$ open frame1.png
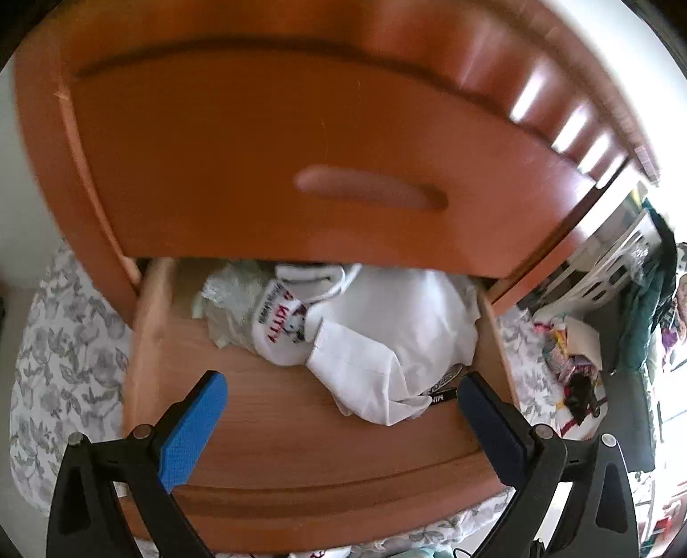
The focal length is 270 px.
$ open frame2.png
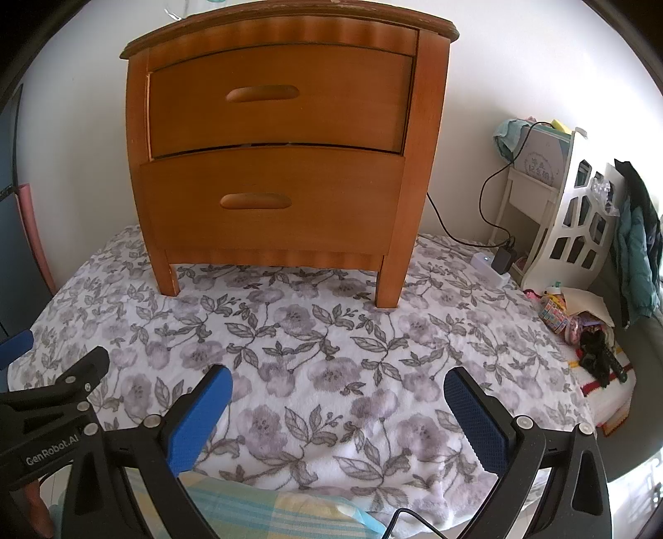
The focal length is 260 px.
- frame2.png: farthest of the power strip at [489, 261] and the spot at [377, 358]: the power strip at [489, 261]
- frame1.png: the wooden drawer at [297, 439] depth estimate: 213 mm
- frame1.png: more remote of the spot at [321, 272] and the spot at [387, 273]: the spot at [387, 273]
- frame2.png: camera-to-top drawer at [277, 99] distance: 252 mm
